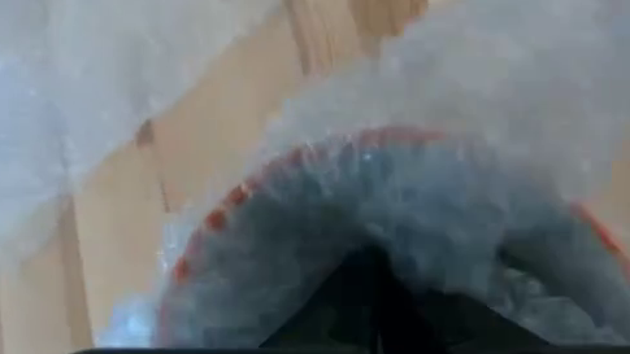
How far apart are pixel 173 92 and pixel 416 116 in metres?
0.092

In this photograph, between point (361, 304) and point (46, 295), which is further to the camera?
point (46, 295)

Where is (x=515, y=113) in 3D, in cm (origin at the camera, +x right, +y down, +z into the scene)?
(7.2, -2.3, 14.7)

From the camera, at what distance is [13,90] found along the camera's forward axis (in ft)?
0.575

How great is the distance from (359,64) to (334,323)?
4.49 inches

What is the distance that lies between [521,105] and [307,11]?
0.282 feet

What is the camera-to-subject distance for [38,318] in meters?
0.168

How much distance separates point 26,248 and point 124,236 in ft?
0.134

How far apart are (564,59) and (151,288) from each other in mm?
174

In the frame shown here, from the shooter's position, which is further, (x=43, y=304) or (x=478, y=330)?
(x=43, y=304)

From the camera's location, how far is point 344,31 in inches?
6.17

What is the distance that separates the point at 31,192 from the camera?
171 millimetres

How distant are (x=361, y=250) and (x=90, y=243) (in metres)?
0.123

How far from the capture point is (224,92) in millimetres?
162

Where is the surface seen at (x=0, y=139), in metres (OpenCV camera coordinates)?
(-0.125, -0.015, 0.175)

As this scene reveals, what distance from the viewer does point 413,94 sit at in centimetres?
15.2

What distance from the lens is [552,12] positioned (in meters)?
0.146

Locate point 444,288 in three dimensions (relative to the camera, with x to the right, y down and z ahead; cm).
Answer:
(2.3, 2.0, 7.4)

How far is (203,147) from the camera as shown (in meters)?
0.162

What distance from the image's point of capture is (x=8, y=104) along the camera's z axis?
17.5 centimetres

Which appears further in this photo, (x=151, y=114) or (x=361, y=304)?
(x=151, y=114)
